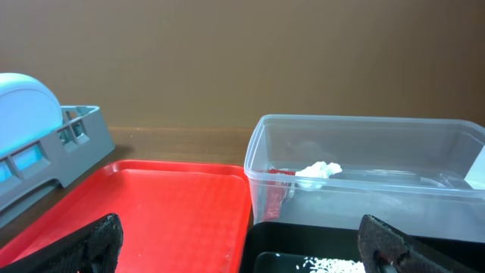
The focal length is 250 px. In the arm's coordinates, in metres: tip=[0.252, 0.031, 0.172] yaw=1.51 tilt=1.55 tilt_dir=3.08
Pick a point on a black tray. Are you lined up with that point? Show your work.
Black tray: at (295, 241)
Spot straight below the gripper: below the image
Error right in the image ≈ 0.057 m
Error up in the image ≈ 0.137 m
Image right, in the arm's axes = (cos(yaw), sin(yaw)) = (cos(1.51), sin(1.51)) = (0.061, 0.998)
Image up, in the arm's axes = (-sin(yaw), cos(yaw)) = (-0.998, 0.061)
Move = error right × image right + error up × image up = 0.057 × (0.061, 0.998) + 0.137 × (-0.998, 0.061) = (-0.133, 0.065) m
Target = tip + move = (0.252, 0.031) + (-0.133, 0.065) = (0.119, 0.096) m
Distance to move = √((-0.133)² + 0.065²) = 0.148 m
Lined up (within 0.02 m)? 0.148 ≥ 0.02, so no
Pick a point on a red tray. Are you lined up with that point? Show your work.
Red tray: at (179, 202)
Spot straight below the gripper: below the image
Error right in the image ≈ -0.106 m
Error up in the image ≈ 0.235 m
Image right, in the arm's axes = (cos(yaw), sin(yaw)) = (cos(1.51), sin(1.51)) = (0.061, 0.998)
Image up, in the arm's axes = (-sin(yaw), cos(yaw)) = (-0.998, 0.061)
Move = error right × image right + error up × image up = -0.106 × (0.061, 0.998) + 0.235 × (-0.998, 0.061) = (-0.241, -0.091) m
Target = tip + move = (0.252, 0.031) + (-0.241, -0.091) = (0.011, -0.060) m
Distance to move = √((-0.241)² + (-0.091)²) = 0.258 m
Lined up (within 0.02 m)? 0.258 ≥ 0.02, so no
